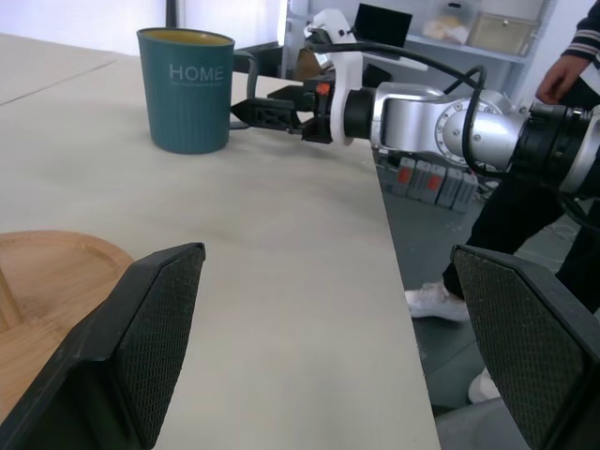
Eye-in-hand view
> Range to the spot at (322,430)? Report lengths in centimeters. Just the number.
16.2
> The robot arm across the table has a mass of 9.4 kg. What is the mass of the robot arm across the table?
The robot arm's mass is 9.4 kg.
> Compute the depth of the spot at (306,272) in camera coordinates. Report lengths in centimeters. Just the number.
24.6
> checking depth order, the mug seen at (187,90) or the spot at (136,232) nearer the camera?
spot at (136,232)
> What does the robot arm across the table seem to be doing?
Grasping a mug by its handle
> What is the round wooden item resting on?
The pale tabletop
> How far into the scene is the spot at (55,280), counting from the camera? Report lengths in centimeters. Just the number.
19.4
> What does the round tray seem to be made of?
It seems to be made of wood.
